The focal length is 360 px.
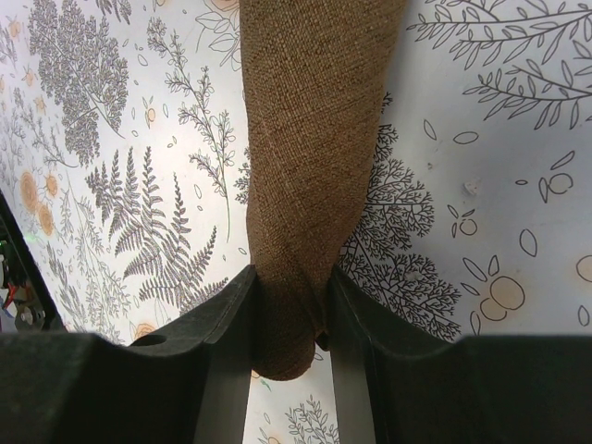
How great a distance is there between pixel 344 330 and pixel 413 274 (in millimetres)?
56

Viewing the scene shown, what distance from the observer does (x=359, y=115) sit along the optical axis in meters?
0.11

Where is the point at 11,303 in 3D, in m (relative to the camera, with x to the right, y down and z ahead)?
(-0.320, 0.087, 0.403)

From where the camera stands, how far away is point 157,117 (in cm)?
21.3

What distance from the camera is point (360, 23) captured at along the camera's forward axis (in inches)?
4.00

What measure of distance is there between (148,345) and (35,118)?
336 mm

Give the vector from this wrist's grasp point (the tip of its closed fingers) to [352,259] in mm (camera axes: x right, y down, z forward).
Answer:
(25, -5, 1)

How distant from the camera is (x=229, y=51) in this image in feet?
0.57

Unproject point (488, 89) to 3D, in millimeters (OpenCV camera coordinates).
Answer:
(61, -43, 113)

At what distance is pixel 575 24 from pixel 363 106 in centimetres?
6.0

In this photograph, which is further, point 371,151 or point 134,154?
point 134,154

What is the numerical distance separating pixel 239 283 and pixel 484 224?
0.08 m

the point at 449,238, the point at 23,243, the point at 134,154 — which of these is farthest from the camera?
the point at 23,243

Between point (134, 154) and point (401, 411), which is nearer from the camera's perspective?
point (401, 411)

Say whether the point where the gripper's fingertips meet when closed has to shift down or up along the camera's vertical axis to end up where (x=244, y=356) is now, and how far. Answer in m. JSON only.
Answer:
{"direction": "down", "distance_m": 0.018}

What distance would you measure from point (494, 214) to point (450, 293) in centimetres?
3.2

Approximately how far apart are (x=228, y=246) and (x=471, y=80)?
0.13 meters

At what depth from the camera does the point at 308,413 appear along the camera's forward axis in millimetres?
176

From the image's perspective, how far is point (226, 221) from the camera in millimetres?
191

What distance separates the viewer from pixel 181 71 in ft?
0.64

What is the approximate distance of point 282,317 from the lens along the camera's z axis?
127 millimetres

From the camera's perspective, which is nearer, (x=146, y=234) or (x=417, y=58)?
(x=417, y=58)

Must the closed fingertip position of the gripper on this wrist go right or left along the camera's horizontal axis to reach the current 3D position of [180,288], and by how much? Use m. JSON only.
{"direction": "left", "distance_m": 0.070}

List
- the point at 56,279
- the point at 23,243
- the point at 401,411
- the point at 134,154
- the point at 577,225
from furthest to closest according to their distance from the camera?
the point at 23,243 > the point at 56,279 > the point at 134,154 > the point at 577,225 > the point at 401,411

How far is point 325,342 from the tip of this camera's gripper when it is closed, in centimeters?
3.3

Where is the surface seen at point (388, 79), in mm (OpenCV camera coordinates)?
(33, -53, 131)

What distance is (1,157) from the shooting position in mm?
378
